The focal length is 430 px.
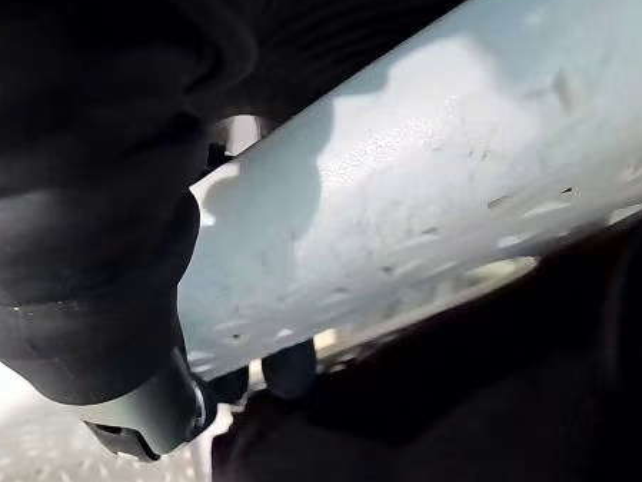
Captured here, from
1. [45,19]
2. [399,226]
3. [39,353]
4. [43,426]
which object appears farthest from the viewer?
[43,426]

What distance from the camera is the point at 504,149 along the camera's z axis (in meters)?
0.07

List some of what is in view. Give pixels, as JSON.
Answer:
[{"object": "black cloth", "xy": [499, 436]}]

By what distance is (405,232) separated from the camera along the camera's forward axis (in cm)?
8.4

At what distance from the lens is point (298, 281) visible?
8.9 centimetres

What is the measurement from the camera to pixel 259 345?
0.11 meters

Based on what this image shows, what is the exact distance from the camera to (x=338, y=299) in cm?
9.6

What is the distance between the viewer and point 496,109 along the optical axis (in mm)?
72

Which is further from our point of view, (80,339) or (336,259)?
(336,259)

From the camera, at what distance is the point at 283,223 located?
0.08 m

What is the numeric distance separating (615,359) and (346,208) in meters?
0.07

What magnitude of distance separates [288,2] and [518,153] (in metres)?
0.04

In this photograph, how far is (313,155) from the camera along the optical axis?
8.1 centimetres

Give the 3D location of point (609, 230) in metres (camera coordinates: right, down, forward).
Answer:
(0.070, -0.002, 0.115)

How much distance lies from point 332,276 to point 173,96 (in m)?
0.05

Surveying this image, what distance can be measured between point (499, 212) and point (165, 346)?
0.07 m

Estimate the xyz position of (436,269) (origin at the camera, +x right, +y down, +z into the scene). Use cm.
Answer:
(2.6, 0.7, 10.0)
